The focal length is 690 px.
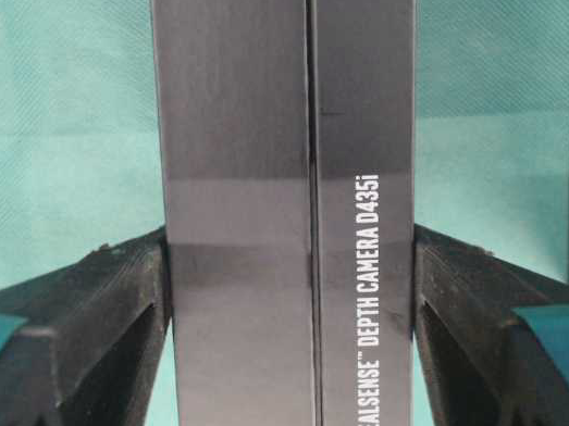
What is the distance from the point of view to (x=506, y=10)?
0.232 m

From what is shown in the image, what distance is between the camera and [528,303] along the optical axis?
0.107m

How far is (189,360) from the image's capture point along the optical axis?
145 millimetres

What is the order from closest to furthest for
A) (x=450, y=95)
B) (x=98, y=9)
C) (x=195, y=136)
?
(x=195, y=136) → (x=98, y=9) → (x=450, y=95)

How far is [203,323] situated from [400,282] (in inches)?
1.64

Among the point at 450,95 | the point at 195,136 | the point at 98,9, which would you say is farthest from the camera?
the point at 450,95

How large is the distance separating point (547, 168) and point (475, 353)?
0.547 feet

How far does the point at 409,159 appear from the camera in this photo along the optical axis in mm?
137

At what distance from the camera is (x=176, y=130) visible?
5.24 inches

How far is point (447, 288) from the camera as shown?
0.410 ft

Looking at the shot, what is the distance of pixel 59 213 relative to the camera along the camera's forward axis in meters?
0.256

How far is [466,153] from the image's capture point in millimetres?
255

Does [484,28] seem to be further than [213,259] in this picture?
Yes

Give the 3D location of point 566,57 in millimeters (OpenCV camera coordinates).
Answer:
(98, -54, 242)

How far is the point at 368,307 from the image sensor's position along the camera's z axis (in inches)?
5.67

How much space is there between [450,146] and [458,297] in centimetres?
14.3

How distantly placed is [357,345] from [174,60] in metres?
0.069

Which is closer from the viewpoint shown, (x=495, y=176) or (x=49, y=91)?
(x=49, y=91)

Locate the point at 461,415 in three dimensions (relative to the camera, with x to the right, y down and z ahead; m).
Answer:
(0.032, 0.037, 0.127)

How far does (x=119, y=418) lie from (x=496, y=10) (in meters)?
0.180

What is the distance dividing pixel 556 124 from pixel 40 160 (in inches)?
7.34

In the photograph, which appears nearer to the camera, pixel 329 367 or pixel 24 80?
pixel 329 367

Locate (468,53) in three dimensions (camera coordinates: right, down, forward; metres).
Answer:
(0.063, -0.055, 0.238)
